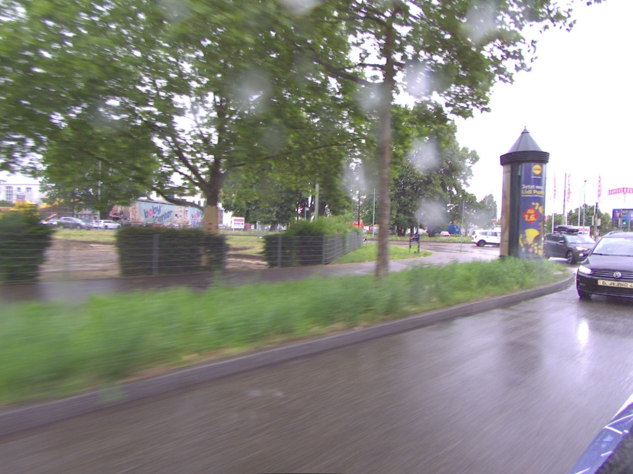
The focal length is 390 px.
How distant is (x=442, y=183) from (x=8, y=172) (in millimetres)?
69444

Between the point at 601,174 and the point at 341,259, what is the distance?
64.7 meters

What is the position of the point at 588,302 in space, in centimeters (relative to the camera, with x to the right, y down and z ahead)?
(615, 143, 913)

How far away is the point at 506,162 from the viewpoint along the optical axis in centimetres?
1538

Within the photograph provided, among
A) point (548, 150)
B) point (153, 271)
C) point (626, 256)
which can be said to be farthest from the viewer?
point (548, 150)

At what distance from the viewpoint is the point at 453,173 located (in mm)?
67937

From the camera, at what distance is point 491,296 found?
8726 millimetres

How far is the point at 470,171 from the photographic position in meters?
68.7

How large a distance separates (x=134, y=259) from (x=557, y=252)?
22841 millimetres

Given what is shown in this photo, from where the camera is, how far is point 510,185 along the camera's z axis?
50.1 ft

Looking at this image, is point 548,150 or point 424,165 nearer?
point 548,150

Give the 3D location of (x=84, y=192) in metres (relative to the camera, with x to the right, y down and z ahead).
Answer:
(-45.77, -8.52, 75.59)

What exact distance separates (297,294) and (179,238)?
21.8 ft

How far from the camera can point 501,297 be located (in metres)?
8.84

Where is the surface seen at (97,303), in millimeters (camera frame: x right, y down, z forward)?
(-3846, 1129, 6777)

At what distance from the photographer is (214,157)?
13901 mm

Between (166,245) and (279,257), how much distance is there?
465cm

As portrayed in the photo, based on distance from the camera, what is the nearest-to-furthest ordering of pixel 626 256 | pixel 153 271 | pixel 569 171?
pixel 626 256
pixel 153 271
pixel 569 171

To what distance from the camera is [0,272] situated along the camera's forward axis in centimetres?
1008

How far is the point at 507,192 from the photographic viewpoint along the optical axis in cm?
1539

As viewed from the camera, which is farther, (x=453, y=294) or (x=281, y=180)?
(x=281, y=180)

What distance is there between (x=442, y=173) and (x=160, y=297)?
62650mm

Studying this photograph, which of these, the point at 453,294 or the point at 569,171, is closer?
the point at 453,294
